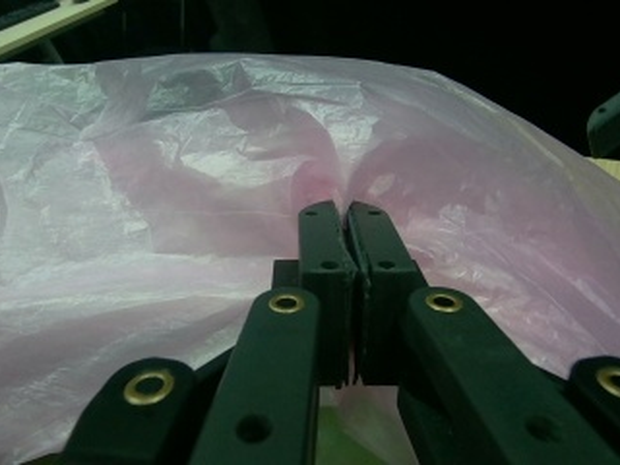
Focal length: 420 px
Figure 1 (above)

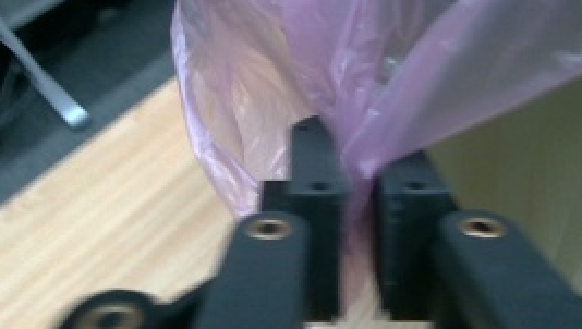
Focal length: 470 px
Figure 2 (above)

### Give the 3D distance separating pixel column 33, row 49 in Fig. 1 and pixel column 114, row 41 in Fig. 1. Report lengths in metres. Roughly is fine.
Roughly 0.4 m in a straight line.

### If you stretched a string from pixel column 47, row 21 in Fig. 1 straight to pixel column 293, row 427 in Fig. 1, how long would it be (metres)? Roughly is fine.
It's about 1.7 m.

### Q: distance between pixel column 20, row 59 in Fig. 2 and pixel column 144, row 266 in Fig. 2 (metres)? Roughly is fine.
approx 1.7 m

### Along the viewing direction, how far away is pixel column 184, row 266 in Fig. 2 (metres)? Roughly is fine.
Estimated at 0.3 m.

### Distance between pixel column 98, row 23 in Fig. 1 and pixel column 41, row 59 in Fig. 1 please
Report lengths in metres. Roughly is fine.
The distance is about 0.4 m.

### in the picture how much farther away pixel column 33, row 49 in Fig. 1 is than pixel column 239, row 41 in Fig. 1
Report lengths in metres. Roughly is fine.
0.2 m behind.

